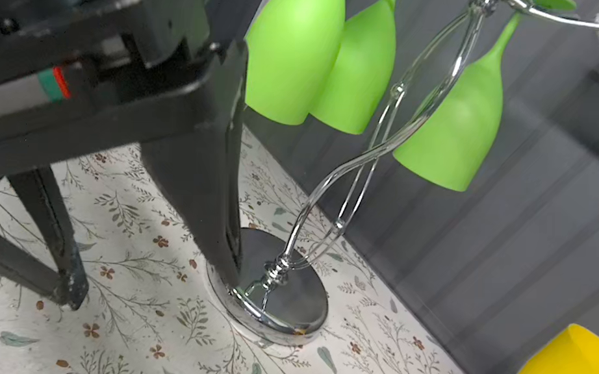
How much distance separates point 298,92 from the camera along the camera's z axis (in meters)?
0.380

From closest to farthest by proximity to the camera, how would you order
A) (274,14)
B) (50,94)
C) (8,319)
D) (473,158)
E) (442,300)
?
1. (50,94)
2. (8,319)
3. (274,14)
4. (473,158)
5. (442,300)

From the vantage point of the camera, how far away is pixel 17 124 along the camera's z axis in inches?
3.94

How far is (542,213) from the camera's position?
23.34 inches

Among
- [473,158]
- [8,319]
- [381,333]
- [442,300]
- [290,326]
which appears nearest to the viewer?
[8,319]

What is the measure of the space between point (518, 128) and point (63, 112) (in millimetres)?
608

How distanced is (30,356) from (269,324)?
217mm

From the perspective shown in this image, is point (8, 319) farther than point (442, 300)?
No

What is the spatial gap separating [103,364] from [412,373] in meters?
0.366

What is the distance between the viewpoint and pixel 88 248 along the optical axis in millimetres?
369

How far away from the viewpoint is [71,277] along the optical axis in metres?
0.177

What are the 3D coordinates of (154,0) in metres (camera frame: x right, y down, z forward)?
(-0.032, -0.037, 0.095)

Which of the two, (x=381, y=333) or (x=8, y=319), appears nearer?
(x=8, y=319)

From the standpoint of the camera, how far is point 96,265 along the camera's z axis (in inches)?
14.13

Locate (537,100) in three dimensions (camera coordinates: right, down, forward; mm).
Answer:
(282, -93, 601)

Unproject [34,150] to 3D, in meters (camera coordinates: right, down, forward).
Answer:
(-0.067, -0.009, 0.104)

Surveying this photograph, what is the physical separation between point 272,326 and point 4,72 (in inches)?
14.26

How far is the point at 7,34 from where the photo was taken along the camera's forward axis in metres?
0.097

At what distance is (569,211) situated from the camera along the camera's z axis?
577 mm

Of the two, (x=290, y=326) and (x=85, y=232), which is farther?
(x=290, y=326)

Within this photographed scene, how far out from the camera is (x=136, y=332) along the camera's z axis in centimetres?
33.3

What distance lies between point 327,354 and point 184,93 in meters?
0.405
